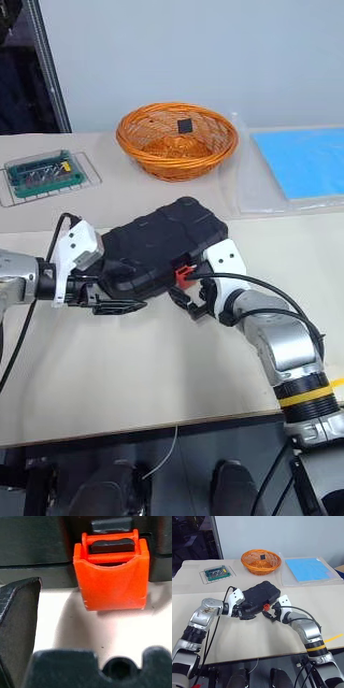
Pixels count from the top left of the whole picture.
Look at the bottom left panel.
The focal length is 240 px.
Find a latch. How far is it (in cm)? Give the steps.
Pixel: (111, 573)
Edges: (74, 572), (148, 568)
Apparent size = sqrt((148 - 74)^2 + (572 - 568)^2) = 74 px
True size ≈ 2.8 cm
Distance from the camera = focal length * true size / apparent size = 240 * 2.8 / 74 = 9.1 cm
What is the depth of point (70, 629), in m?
0.117
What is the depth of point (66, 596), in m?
0.127
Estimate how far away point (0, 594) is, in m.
0.075
